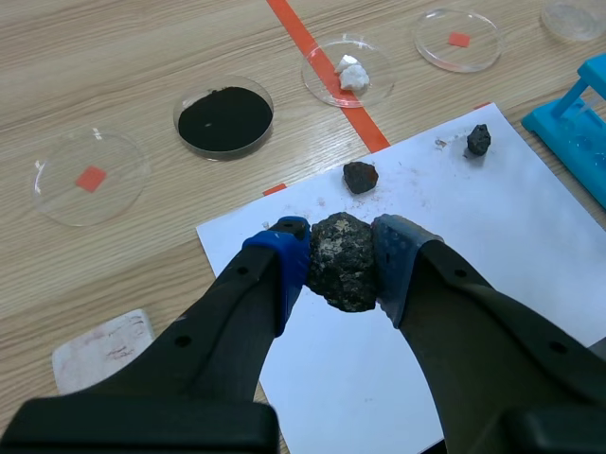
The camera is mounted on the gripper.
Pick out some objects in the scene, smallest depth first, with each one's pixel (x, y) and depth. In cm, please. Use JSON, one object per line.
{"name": "white paper sheet", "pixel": [335, 381], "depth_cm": 24.2}
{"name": "clear petri dish", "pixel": [91, 176], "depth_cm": 29.9}
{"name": "blue plastic stand", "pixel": [578, 139], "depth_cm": 31.3}
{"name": "black powder", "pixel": [228, 118], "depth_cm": 32.5}
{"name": "clear petri dish", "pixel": [223, 117], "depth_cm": 32.6}
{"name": "white rock", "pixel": [354, 78], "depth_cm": 33.9}
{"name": "white rock", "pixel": [347, 61], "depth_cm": 34.6}
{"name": "clear petri dish", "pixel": [319, 77], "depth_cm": 35.3}
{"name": "clear petri dish", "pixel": [456, 41], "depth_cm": 38.1}

